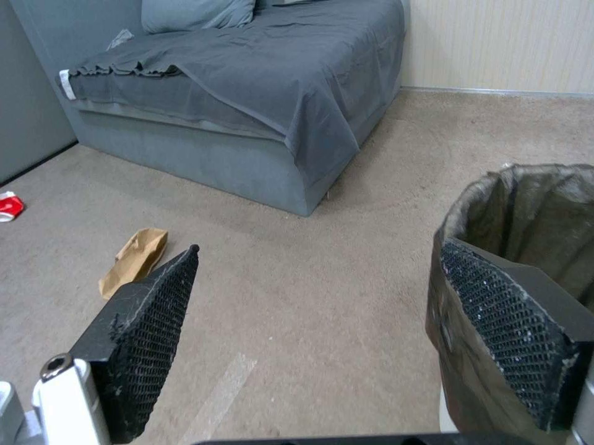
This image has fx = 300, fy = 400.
Query: Less than 50 centimeters from the camera: is that where the surface at x=423, y=220 is? Write 1 for yes and 0 for no.
Result: 0
Query: how far away is the surface at x=426, y=24 from the camera in this shot
Result: 118.3 centimeters
Query: How far away from the viewer does the surface at x=427, y=106 sit?
Result: 117.4 centimeters
Query: what is distance of the surface at x=357, y=87 to the camera
Result: 83.0 centimeters
Query: Could you estimate how much farther the surface at x=38, y=253 is from the camera than the surface at x=456, y=314?
Result: 66.6 centimeters
